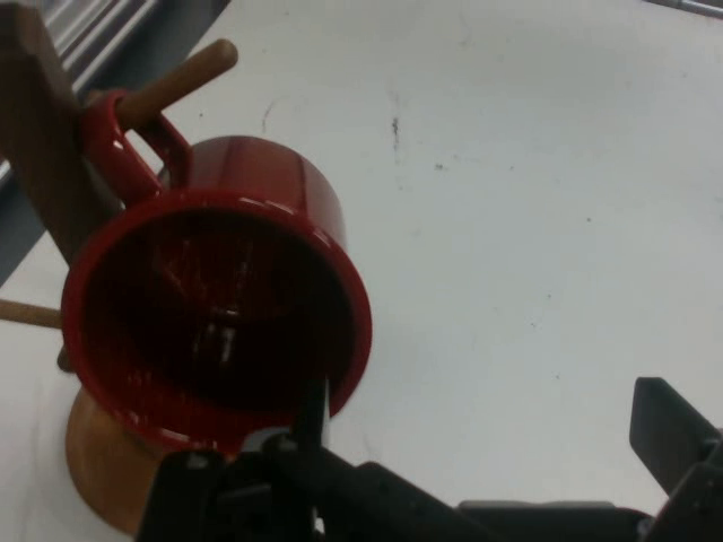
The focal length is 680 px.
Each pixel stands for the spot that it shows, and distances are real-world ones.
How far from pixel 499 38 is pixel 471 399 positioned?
40.5cm

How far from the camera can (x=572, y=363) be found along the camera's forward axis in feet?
1.63

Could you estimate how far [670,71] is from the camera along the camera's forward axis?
687 millimetres

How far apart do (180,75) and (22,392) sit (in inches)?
13.42

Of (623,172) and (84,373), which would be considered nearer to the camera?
(84,373)

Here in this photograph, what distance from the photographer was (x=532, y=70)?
0.68 metres

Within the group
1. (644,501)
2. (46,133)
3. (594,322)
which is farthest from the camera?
(594,322)

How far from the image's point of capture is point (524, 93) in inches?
26.04

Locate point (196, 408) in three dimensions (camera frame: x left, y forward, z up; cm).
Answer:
(6.4, 26.5, -5.4)

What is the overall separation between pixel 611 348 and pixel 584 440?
0.08 m

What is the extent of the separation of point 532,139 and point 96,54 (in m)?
0.43

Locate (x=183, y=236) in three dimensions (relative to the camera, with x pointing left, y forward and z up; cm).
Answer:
(7.3, 28.0, 1.4)

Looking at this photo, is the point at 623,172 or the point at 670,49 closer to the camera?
the point at 623,172

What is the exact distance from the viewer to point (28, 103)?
0.21 m

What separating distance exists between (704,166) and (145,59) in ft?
1.87

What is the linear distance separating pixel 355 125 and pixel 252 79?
0.11 metres

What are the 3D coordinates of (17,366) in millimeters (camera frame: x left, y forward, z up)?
(239, 478, -67)

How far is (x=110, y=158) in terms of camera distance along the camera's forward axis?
0.21 meters

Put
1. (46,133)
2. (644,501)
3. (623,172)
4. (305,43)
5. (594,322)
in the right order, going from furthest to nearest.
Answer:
1. (305,43)
2. (623,172)
3. (594,322)
4. (644,501)
5. (46,133)

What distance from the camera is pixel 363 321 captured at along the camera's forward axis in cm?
22.5

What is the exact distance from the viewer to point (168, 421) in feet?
0.83

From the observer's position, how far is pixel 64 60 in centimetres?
64.4

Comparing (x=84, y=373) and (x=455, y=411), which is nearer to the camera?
(x=84, y=373)
